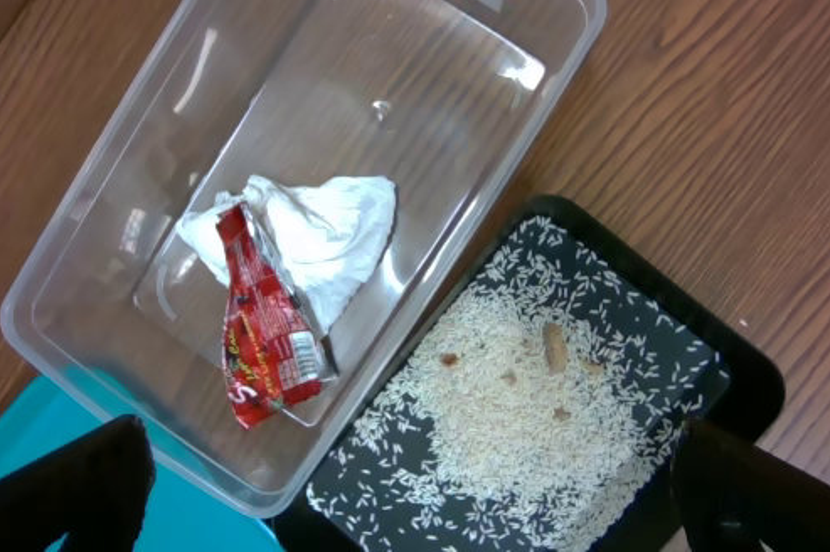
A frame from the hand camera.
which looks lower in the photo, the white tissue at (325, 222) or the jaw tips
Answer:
the jaw tips
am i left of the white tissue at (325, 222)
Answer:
no
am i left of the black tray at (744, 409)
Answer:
yes
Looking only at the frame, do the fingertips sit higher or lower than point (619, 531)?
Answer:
higher
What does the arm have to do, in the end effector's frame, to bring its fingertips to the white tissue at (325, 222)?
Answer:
5.5 centimetres to the left; 5.9 centimetres down; 25.0 centimetres forward
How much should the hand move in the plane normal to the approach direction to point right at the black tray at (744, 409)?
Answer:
19.9 centimetres to the right; 15.1 centimetres down
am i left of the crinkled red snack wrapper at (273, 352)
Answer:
no
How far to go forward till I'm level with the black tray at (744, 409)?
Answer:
18.3 centimetres
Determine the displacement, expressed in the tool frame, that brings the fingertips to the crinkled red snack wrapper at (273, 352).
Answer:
8.7 centimetres to the left; 13.2 centimetres down; 21.3 centimetres forward
